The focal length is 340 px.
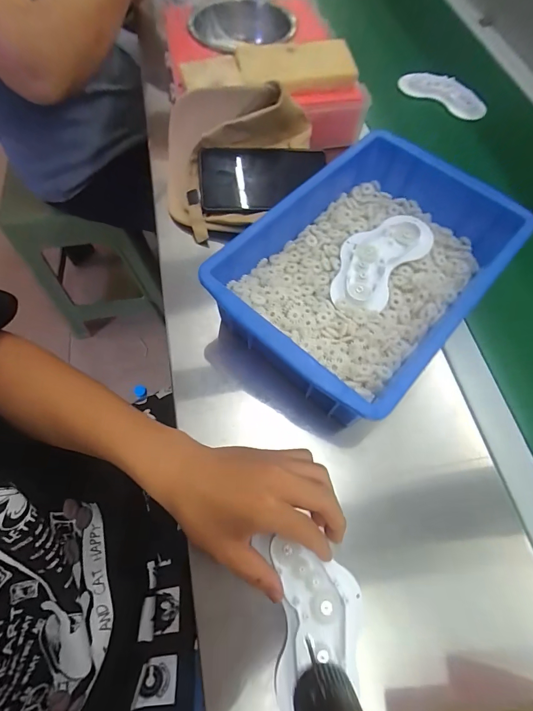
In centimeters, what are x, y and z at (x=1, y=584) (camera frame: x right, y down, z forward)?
(-19.3, 16.7, 24.8)

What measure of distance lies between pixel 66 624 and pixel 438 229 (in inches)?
21.12

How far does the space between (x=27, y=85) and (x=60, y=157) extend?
0.23 metres

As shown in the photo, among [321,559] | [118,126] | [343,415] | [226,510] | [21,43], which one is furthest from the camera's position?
[118,126]

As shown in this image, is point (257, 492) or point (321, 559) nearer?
point (257, 492)

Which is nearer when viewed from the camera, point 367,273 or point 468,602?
point 367,273

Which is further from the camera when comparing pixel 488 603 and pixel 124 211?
pixel 488 603

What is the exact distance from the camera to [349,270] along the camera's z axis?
0.38m

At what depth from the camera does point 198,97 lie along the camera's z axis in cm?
40.6

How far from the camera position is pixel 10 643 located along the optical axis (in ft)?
0.83

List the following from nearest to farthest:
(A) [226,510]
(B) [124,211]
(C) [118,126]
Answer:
(A) [226,510], (C) [118,126], (B) [124,211]

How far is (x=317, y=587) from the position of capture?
28.0 centimetres

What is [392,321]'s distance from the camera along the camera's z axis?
0.36 m

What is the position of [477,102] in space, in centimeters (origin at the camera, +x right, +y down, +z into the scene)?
(36.3, -43.6, 58.5)

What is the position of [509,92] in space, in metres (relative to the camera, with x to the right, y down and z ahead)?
(0.483, -0.524, 0.678)

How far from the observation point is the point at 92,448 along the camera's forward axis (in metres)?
0.29

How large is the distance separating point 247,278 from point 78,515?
30.2 cm

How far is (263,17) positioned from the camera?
0.58 meters

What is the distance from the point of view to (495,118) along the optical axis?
2.433 ft

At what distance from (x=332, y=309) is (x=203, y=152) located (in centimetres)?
26.6

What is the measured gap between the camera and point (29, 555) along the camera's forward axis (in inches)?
9.94

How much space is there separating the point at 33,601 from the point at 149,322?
3.180 feet

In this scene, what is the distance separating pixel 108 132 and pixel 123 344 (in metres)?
0.72
